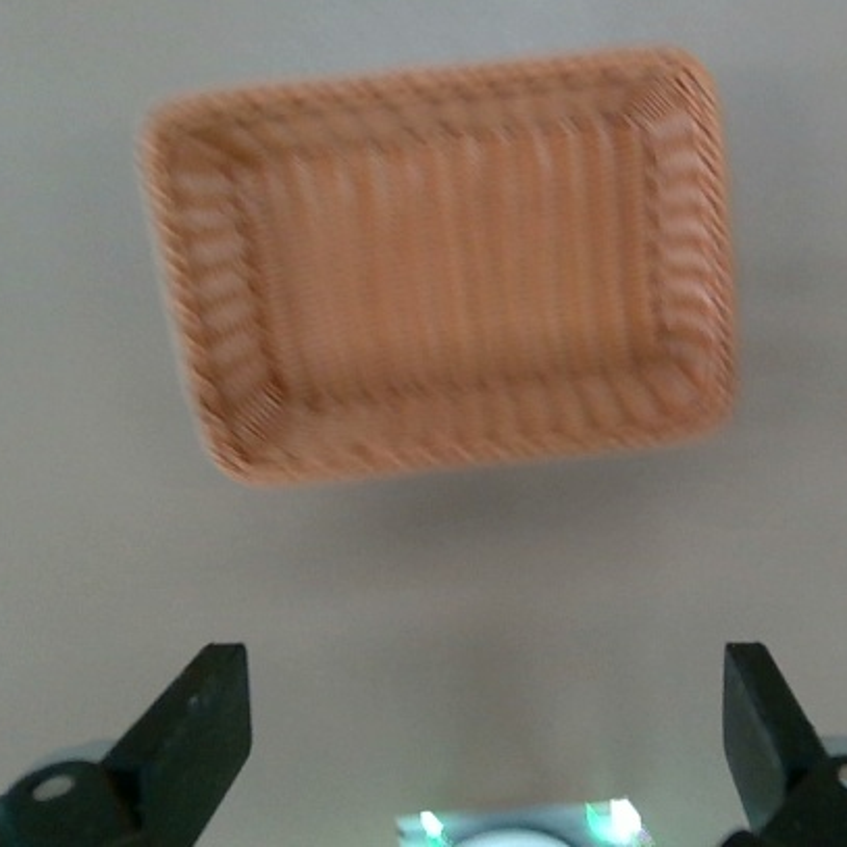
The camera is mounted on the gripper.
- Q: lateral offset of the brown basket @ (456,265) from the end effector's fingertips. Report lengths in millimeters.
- Left by 46 mm.
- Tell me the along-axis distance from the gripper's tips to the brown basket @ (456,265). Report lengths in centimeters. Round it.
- ~39 cm.
